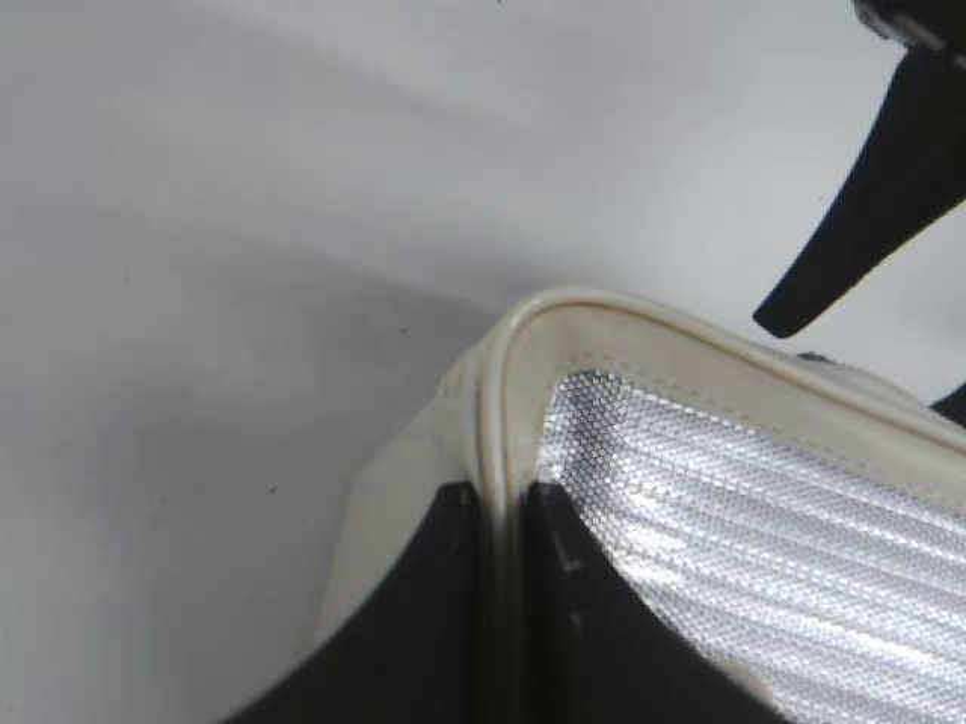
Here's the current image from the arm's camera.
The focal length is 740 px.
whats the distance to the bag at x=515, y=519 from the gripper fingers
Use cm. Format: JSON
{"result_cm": 1.1}

